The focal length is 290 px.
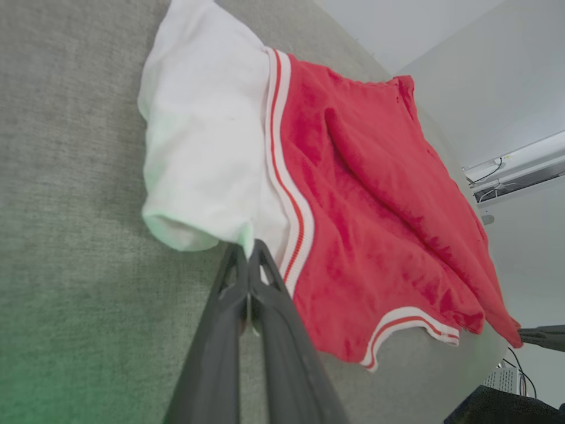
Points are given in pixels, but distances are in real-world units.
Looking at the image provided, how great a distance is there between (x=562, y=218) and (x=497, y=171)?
0.331 metres

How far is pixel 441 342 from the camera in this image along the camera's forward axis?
0.958ft

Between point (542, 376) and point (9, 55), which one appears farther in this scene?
point (542, 376)

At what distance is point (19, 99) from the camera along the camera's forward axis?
10.1cm

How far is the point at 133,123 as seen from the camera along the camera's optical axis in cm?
13.1

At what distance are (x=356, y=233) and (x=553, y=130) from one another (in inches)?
51.12

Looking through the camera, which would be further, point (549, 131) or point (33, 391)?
point (549, 131)

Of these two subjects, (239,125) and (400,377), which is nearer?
(239,125)

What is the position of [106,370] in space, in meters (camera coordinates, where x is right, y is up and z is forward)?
(-0.064, -0.058, 0.099)

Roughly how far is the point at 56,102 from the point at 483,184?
1.726 metres

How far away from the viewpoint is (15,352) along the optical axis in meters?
0.082

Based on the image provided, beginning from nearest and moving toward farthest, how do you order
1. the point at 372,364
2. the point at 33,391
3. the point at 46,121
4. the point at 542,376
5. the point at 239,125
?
the point at 33,391
the point at 46,121
the point at 239,125
the point at 372,364
the point at 542,376

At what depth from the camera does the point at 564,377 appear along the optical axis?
92.3 centimetres

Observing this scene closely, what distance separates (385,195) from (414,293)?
8.7 centimetres

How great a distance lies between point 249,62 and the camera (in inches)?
6.79

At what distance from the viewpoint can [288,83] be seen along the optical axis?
0.639ft

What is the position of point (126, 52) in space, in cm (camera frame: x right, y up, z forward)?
(-8.2, 8.5, 14.2)

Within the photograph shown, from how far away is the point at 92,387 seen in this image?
3.73 inches

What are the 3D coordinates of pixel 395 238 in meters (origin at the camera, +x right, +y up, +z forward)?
(0.089, -0.021, 0.244)

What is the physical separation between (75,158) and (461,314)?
1.112ft

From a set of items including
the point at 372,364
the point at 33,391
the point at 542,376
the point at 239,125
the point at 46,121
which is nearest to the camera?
the point at 33,391

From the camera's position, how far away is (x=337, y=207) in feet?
0.665
